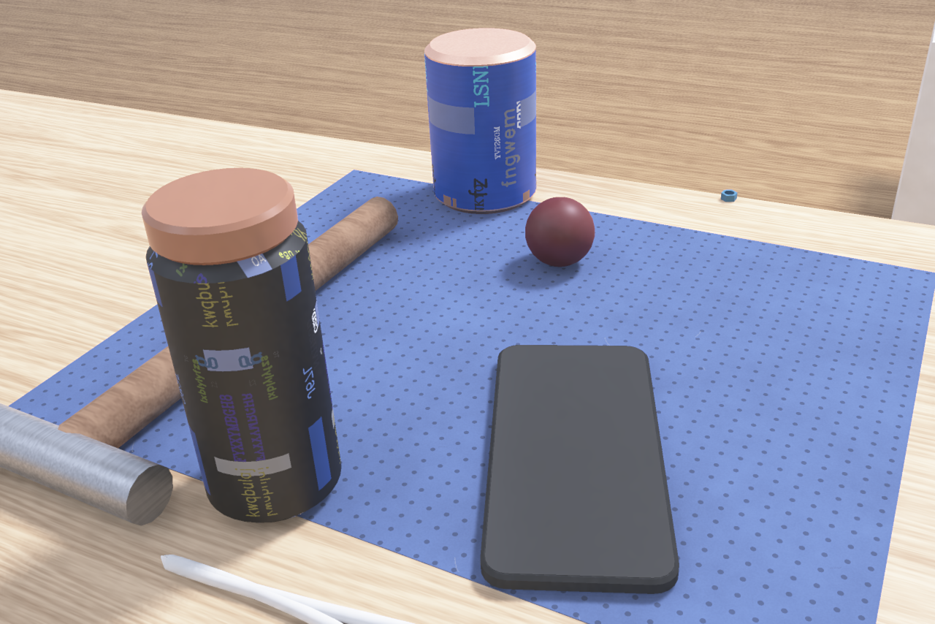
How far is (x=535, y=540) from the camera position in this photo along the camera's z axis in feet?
1.223

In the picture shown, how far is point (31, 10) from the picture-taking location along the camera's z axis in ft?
14.504

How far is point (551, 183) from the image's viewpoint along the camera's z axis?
683 mm

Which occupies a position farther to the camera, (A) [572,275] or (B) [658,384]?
(A) [572,275]

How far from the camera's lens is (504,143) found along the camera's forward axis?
2.017 ft

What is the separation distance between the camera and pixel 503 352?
19.12 inches

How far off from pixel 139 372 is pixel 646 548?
256 mm

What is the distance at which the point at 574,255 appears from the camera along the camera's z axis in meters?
0.557

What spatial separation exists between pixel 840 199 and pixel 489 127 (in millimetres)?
1978

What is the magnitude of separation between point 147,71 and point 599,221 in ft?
10.735

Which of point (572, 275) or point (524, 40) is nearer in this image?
point (572, 275)

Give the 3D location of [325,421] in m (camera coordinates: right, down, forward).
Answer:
(-0.060, 0.046, 0.389)

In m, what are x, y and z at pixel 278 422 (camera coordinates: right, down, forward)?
(-0.075, 0.044, 0.367)

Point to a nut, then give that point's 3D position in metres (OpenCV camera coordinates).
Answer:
(729, 196), at (0.181, -0.080, 0.642)

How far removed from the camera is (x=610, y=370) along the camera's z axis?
0.468 m

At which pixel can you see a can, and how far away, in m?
(482, 119), 0.603 m

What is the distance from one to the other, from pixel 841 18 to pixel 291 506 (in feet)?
12.783

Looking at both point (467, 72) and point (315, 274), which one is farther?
point (467, 72)

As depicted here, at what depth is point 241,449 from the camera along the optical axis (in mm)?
370
